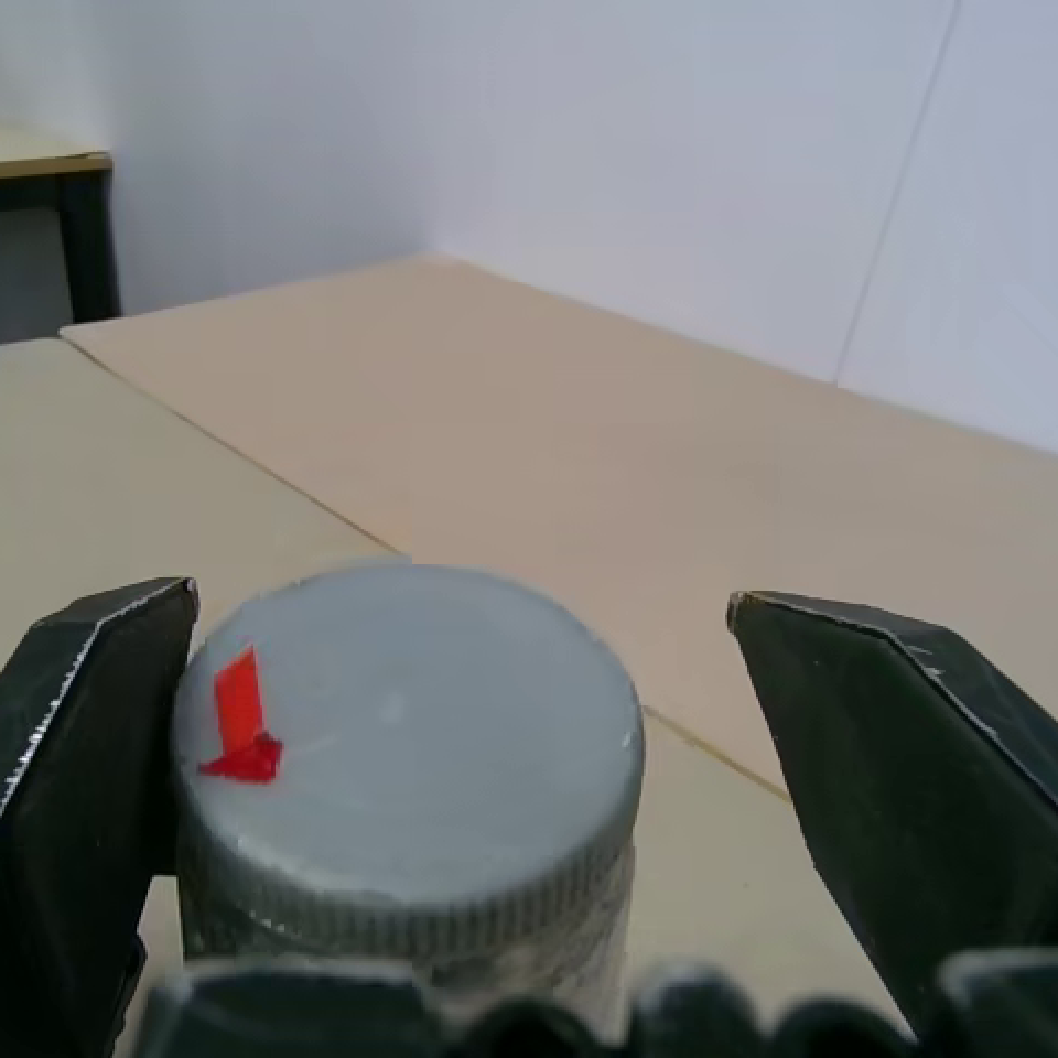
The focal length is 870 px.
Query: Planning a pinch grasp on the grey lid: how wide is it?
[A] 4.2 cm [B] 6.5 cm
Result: [A] 4.2 cm
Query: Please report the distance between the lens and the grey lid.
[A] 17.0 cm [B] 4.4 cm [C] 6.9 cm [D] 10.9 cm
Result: [C] 6.9 cm
